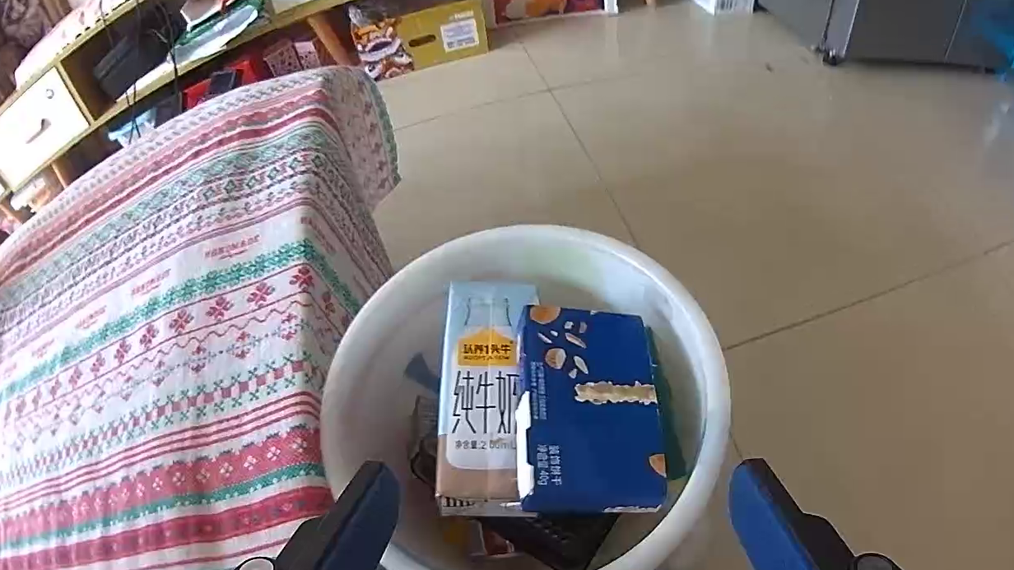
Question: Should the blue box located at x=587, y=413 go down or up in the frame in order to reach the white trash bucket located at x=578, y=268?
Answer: up

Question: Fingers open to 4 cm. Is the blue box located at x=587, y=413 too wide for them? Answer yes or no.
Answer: yes

